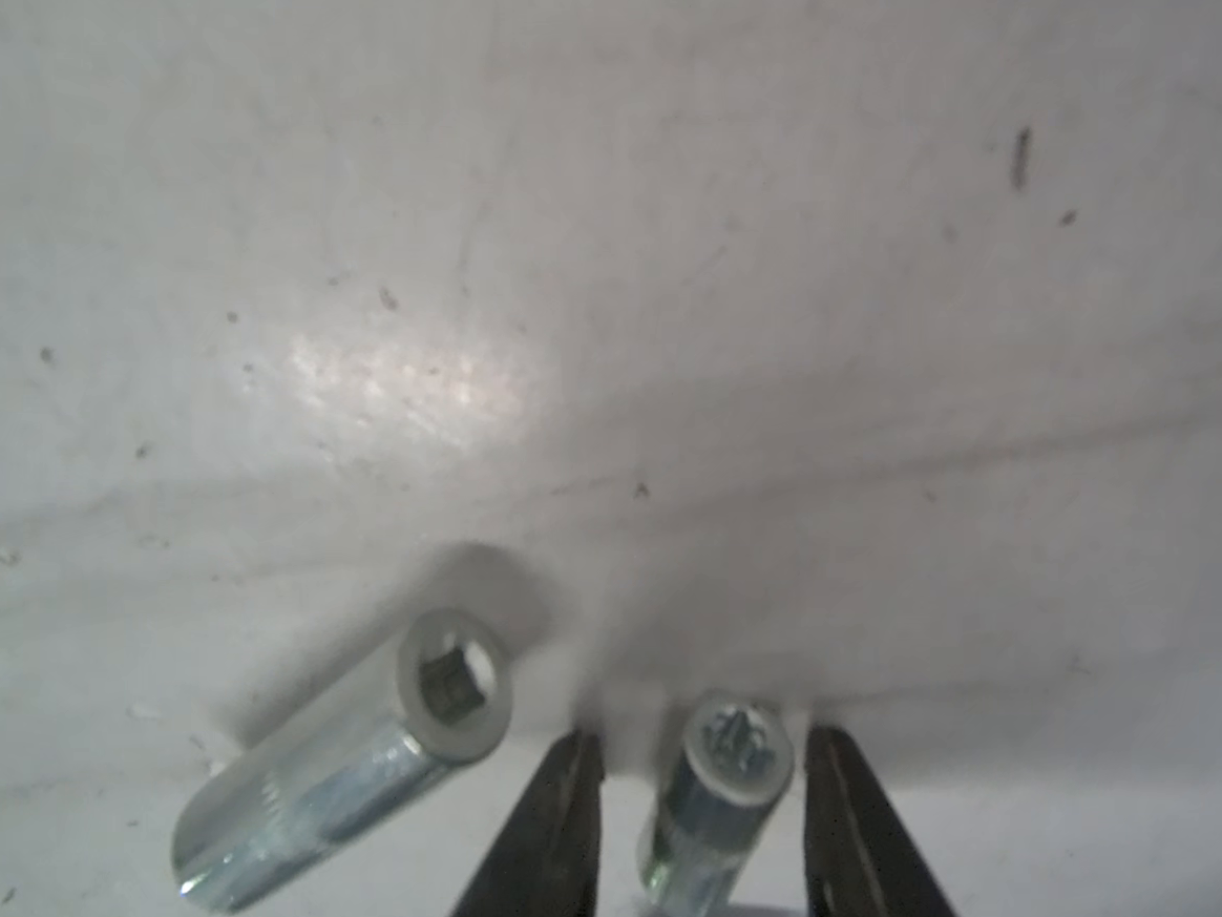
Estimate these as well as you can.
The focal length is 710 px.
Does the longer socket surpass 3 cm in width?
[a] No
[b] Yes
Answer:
[a] No
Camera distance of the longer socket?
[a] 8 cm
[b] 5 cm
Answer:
[a] 8 cm
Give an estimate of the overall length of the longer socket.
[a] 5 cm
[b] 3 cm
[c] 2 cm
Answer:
[a] 5 cm
